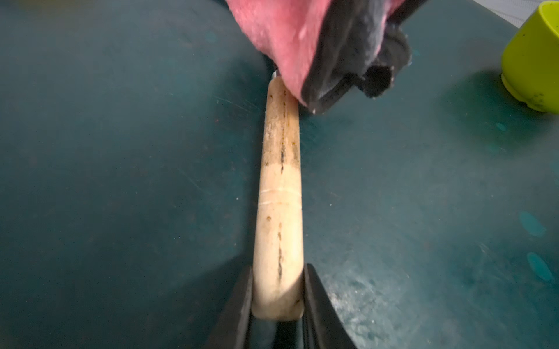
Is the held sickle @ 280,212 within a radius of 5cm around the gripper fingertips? Yes
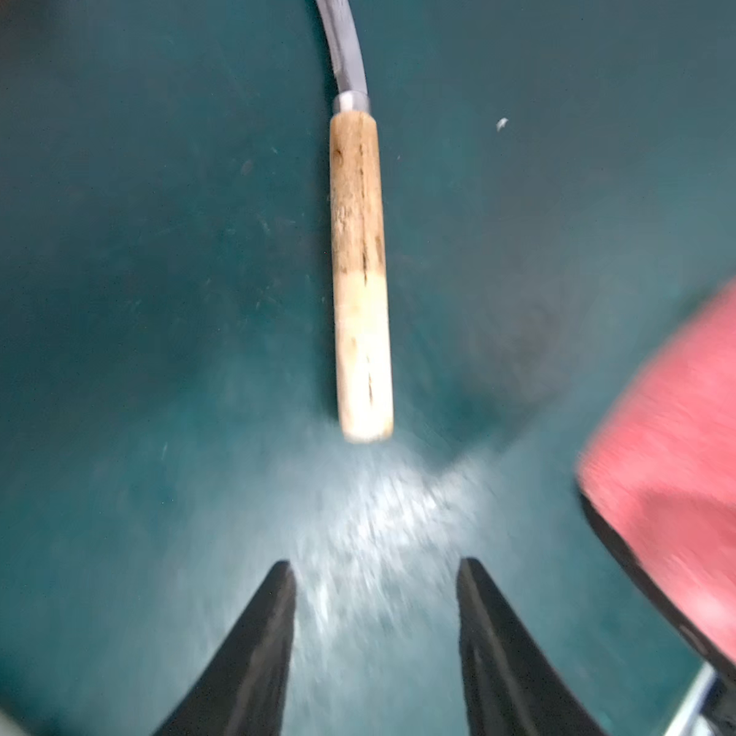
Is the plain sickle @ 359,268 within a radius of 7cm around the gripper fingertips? No
